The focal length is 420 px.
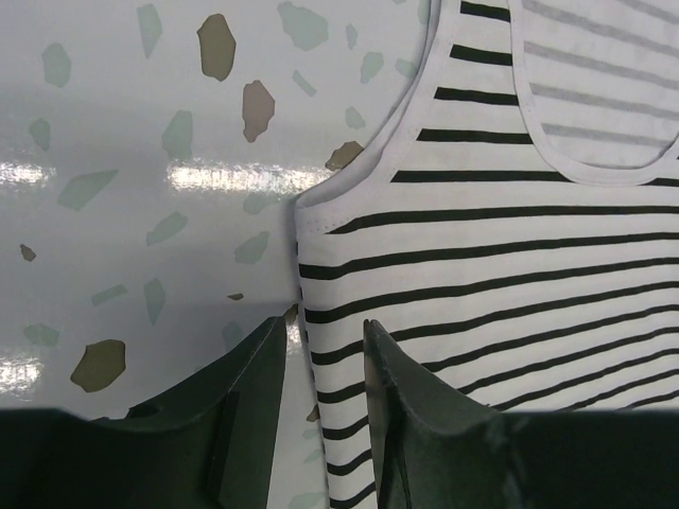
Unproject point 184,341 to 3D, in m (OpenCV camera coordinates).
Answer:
(-0.058, 0.030, 0.147)

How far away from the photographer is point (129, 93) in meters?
0.13

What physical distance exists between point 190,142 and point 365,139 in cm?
6.8

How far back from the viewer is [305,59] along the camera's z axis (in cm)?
15.0

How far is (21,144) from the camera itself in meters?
0.12

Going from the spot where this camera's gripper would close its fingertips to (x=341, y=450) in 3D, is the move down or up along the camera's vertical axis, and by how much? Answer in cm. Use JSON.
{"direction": "down", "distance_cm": 6.3}

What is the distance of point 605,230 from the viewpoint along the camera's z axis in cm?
25.5

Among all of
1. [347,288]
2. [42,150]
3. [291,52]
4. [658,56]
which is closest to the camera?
[42,150]

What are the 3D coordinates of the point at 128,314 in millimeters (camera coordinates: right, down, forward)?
(-73, 19, 137)

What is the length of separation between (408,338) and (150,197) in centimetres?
12.6

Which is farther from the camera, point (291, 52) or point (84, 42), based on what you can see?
point (291, 52)

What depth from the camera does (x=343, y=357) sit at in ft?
0.59

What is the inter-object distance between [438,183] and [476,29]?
2.79 inches

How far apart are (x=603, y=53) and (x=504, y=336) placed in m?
0.17

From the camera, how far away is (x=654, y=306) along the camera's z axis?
11.80 inches

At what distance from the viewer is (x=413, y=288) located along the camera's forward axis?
0.19 meters

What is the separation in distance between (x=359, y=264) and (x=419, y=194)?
42 mm

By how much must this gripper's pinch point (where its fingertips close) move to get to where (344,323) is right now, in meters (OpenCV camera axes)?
(0.007, 0.004, 0.029)

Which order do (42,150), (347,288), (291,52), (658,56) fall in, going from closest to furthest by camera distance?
(42,150) < (291,52) < (347,288) < (658,56)

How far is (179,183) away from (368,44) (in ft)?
0.30

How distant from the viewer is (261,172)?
15.0 cm

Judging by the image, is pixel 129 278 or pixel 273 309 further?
pixel 273 309

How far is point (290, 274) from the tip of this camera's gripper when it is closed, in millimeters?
26

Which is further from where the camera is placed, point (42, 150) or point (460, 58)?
point (460, 58)

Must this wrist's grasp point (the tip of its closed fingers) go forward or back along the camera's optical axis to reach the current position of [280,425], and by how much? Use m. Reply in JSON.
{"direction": "forward", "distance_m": 0.023}

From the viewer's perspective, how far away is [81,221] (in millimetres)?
126

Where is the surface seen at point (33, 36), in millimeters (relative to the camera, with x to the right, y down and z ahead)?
(-87, -62, 114)
